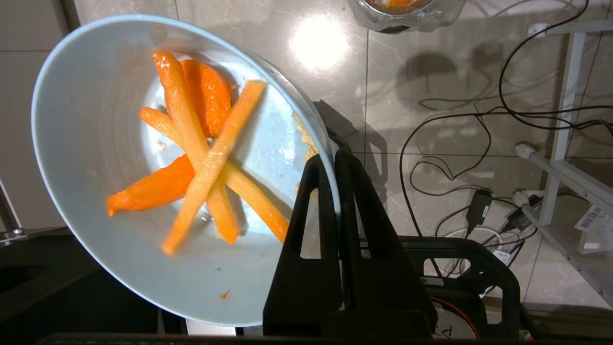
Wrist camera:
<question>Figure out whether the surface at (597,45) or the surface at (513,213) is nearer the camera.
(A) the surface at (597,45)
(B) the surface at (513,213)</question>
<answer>(A) the surface at (597,45)</answer>
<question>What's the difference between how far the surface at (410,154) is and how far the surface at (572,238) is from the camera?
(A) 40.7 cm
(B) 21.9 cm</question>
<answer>(B) 21.9 cm</answer>
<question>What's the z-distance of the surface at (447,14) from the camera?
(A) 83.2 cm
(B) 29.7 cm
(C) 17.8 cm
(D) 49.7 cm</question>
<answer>(A) 83.2 cm</answer>
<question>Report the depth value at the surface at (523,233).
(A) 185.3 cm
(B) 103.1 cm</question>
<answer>(B) 103.1 cm</answer>
